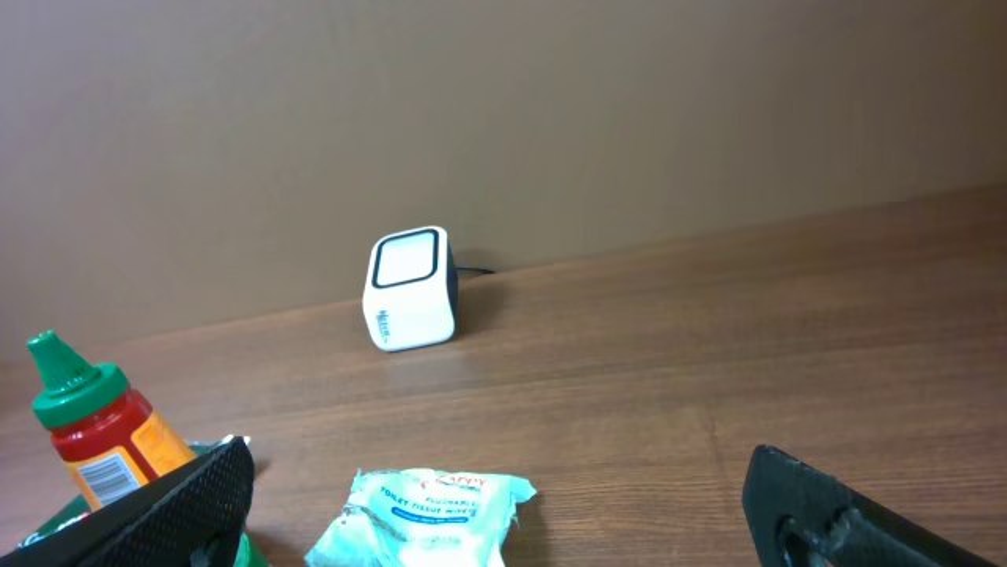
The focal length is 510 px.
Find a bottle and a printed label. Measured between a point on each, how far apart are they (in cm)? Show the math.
Bottle: pixel (117, 443), depth ≈ 26.5 cm
Printed label: pixel (162, 448), depth ≈ 28.5 cm
Offset in the image plane ≈ 1.4 cm
Depth offset = 28.5 − 26.5 = 2.0 cm
Straight-line distance = √(offset in the image plane² + depth offset²) = √(1.4² + 2.0²) = 2.4 cm
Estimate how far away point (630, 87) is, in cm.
53.4
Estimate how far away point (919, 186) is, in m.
0.551
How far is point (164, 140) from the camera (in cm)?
61.0
